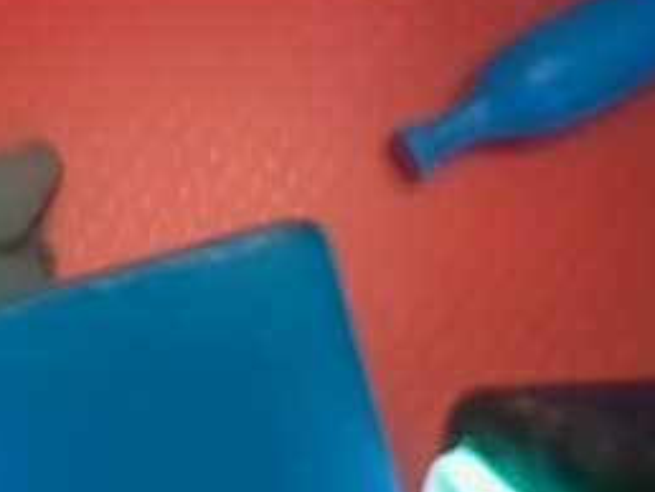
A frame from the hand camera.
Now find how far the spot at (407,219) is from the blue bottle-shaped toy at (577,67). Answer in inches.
Roughly 2.7 in.
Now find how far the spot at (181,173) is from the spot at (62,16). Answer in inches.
Roughly 2.6 in.
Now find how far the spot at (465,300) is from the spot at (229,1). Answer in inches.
Roughly 4.9 in.
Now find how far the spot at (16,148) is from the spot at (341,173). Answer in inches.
Roughly 4.0 in.
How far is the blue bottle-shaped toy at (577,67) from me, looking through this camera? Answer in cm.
Roughly 26.4 cm.
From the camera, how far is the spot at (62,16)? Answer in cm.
Roughly 26.4 cm.
